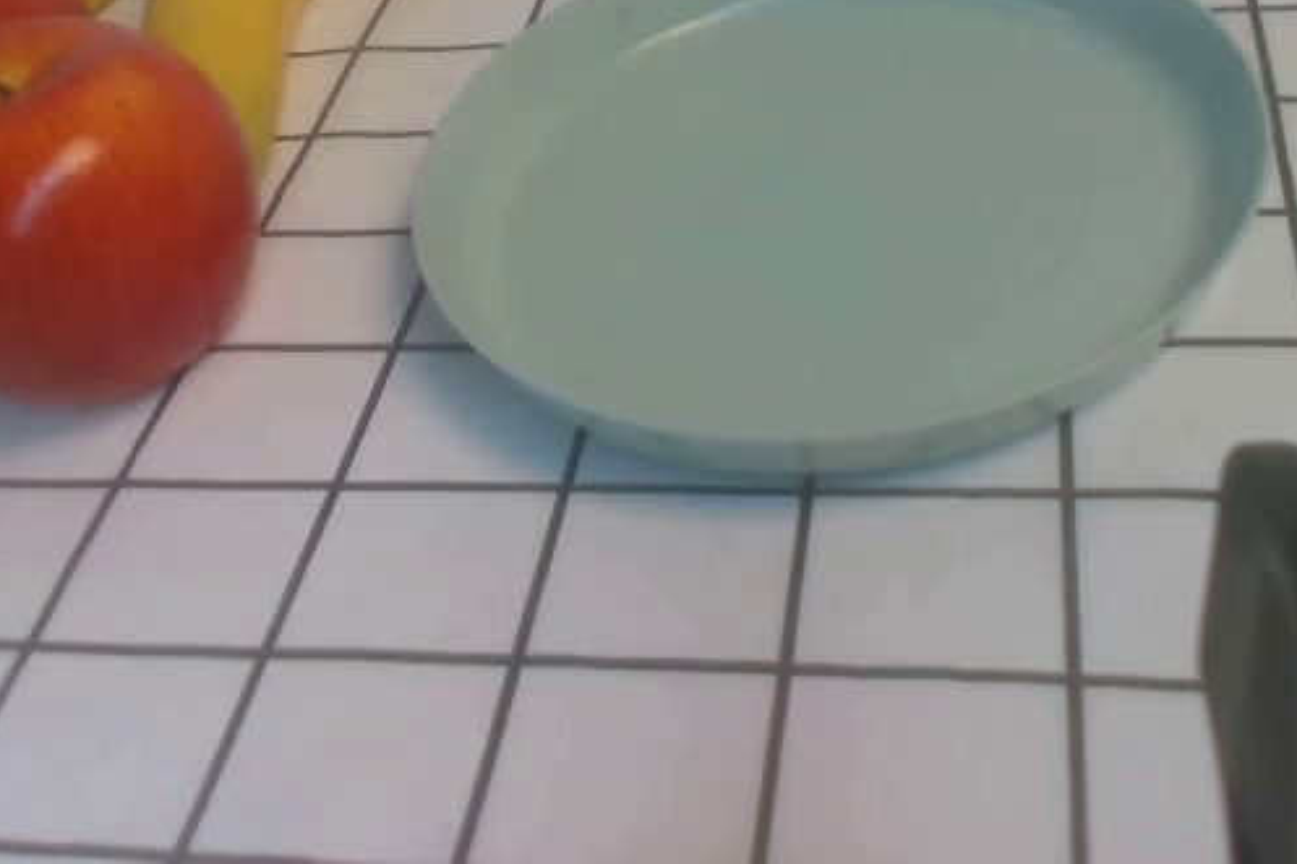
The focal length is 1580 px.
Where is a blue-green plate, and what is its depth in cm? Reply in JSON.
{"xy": [831, 197], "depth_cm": 36.8}
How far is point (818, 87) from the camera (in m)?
0.402
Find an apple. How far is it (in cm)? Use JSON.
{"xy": [82, 204], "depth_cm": 30.8}
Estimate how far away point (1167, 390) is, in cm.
31.1
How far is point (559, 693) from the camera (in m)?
0.278
